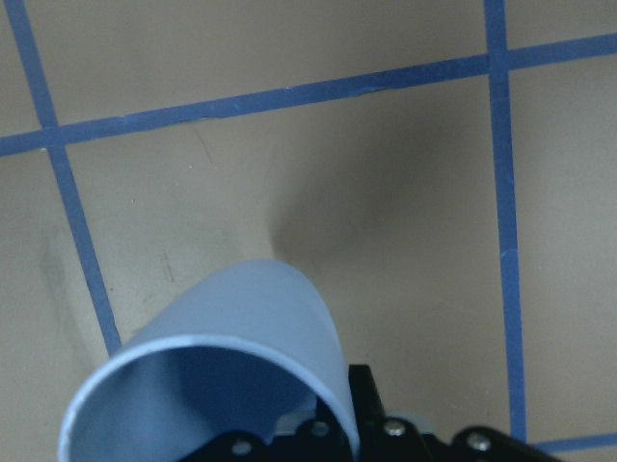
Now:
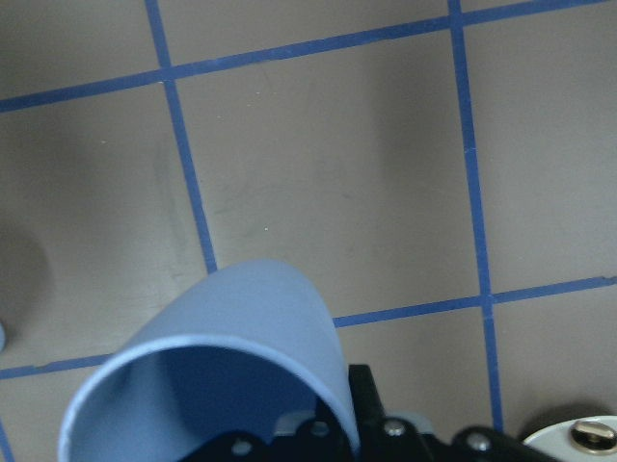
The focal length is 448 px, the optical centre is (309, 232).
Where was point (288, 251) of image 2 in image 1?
hidden
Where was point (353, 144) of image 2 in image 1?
[334, 242]
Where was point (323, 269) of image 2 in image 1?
hidden
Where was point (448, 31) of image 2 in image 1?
[485, 77]
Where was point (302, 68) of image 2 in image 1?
[257, 131]
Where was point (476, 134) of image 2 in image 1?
[520, 230]
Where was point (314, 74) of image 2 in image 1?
[276, 140]
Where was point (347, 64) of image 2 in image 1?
[326, 125]
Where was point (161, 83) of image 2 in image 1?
[44, 150]
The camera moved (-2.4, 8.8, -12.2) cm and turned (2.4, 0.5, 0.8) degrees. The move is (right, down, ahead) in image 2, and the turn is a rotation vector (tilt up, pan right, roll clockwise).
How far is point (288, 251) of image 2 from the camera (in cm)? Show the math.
Same point in image 1: hidden, so can't triangulate
Estimated depth ≈ 38.9 cm
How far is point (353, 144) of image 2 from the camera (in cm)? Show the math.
Same point in image 1: (334, 242)
Lens distortion: small
Corrected for the turn = (334, 242) rotated by (-2.4, -0.5, -0.8) degrees = (330, 260)
Parallax in y = 260 − 144 = 116 px
Pixels from centre = 260 − 232 = 28 px
Depth = (focal length × move down − pixels from centre × move ahead) / parallax = (448 × 8.8 − 28 × (-12.2)) / 116 = (3942.4 − (-341.6)) / 116 = 4284 / 116 = 36.9 cm
